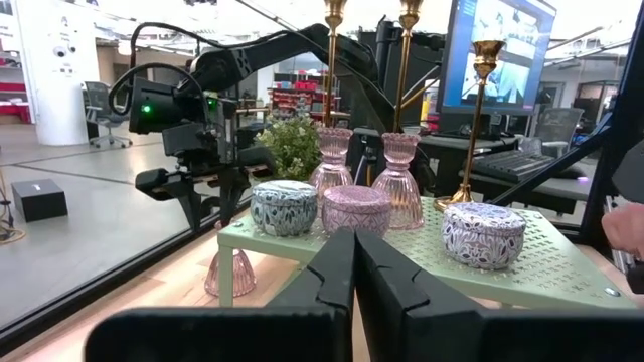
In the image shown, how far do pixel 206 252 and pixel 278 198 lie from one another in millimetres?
285

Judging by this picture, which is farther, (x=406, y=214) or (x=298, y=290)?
(x=406, y=214)

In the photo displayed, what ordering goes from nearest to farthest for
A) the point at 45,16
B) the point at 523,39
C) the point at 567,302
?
the point at 567,302 → the point at 523,39 → the point at 45,16

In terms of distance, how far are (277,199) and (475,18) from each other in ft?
2.737

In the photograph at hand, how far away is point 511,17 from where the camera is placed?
3.072 feet

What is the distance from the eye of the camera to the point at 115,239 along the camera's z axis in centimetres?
230.7

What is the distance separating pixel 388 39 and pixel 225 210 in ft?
2.813

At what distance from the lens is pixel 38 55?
3.584 metres

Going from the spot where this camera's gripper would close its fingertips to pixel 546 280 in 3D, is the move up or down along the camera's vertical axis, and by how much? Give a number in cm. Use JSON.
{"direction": "down", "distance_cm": 6.2}

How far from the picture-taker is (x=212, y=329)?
3.5 cm

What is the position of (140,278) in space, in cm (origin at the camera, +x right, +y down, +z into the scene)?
(-26.2, 13.3, 46.0)

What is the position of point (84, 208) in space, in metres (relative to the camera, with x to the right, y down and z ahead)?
(-2.067, 0.209, 2.769)

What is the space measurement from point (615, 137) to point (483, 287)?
54.5 cm

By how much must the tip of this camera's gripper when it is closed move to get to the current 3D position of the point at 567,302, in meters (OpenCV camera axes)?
(0.178, 0.072, 0.140)

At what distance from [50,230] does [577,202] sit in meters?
3.166

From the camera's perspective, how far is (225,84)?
487mm

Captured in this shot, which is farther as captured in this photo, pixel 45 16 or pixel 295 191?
pixel 45 16

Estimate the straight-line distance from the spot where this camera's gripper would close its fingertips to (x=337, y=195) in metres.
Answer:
0.206

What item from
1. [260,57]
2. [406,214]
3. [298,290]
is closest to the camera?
[298,290]

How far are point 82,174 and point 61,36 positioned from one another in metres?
1.678

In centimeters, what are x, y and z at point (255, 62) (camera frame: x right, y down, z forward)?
(-11.0, -19.2, 51.2)

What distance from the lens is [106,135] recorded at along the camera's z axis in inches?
172.59

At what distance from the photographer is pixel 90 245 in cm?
222.7

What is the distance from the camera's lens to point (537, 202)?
2.722ft

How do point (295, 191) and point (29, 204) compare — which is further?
point (29, 204)

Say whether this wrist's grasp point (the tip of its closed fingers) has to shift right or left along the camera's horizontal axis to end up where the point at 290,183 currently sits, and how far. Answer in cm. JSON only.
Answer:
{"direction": "left", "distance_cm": 4.7}

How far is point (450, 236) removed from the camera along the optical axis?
0.983ft
